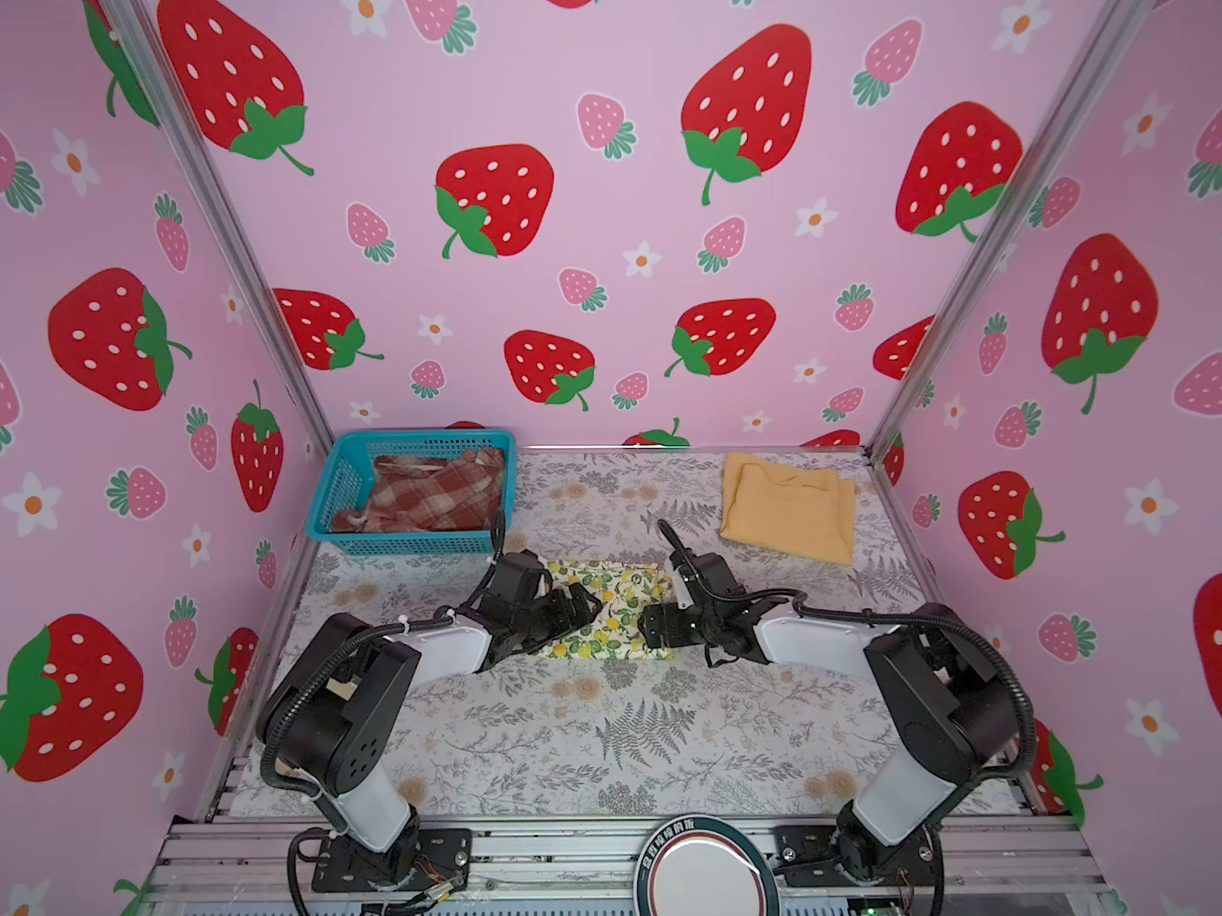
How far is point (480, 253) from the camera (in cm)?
94.5
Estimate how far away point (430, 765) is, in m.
0.84
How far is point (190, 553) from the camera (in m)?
0.82
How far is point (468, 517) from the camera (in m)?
1.08
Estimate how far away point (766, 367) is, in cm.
111.9
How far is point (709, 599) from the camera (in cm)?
75.3
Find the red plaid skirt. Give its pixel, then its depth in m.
(457, 493), 1.107 m
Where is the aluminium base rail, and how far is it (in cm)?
(1017, 881), 74.0 cm
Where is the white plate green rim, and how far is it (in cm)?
(699, 876), 74.0 cm
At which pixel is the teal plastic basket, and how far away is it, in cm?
(349, 469), 113.4 cm
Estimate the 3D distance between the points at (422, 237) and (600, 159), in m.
0.31
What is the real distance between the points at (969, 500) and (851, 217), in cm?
51.2
